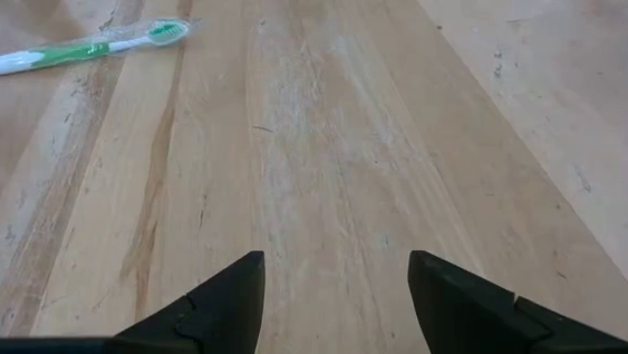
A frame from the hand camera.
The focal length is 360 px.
in the cam frame, jaws up or down toward the green-and-white toothbrush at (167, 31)
up
From this vantage point, how far off is the green-and-white toothbrush (centimeters)?
27.2 cm
need to line the fingers up with the green-and-white toothbrush, which way, left or right?
left
